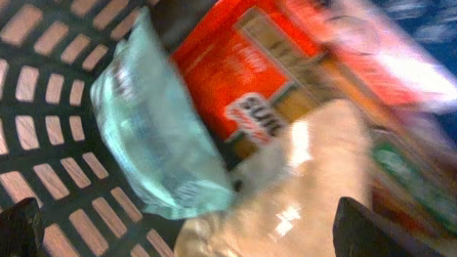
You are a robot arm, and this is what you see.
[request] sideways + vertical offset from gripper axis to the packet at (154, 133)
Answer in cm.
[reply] Left by 2.1 cm, down by 2.9 cm
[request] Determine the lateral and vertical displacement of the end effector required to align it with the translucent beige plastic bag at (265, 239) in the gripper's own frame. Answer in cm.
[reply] Right by 3.8 cm, down by 6.7 cm
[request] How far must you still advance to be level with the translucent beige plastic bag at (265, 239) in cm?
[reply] Around 5.1 cm
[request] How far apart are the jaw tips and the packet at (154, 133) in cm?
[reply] Around 9.9 cm
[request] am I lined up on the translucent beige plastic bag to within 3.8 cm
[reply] No
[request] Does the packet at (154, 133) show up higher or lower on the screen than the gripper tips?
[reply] Higher
